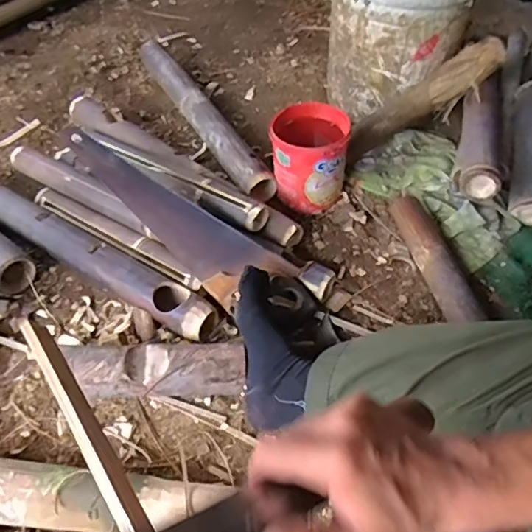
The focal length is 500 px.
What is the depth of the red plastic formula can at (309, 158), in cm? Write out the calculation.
Edge pixels: (309, 101), (309, 214)
Physical size: about 21.3 cm
Size in the image = 214 - 101 = 113 px
Distance = focal length * physical size / size in the image = 500 * 21.3 / 113 = 94.2 cm
